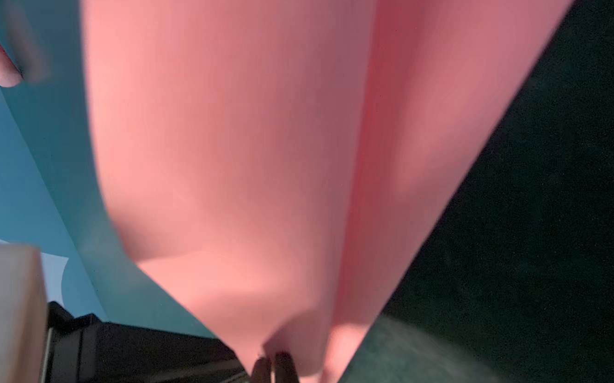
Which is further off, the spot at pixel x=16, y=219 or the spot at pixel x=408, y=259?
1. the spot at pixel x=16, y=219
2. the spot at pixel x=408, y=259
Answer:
1. the spot at pixel x=16, y=219
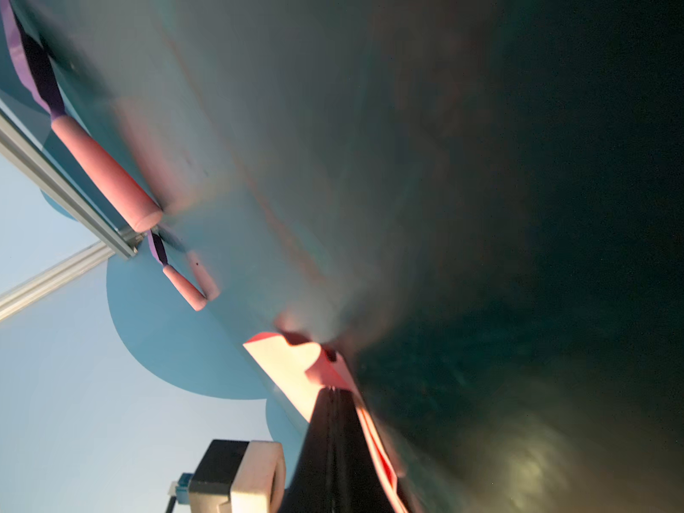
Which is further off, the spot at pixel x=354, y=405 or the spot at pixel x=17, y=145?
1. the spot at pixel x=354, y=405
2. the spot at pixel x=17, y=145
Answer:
2. the spot at pixel x=17, y=145
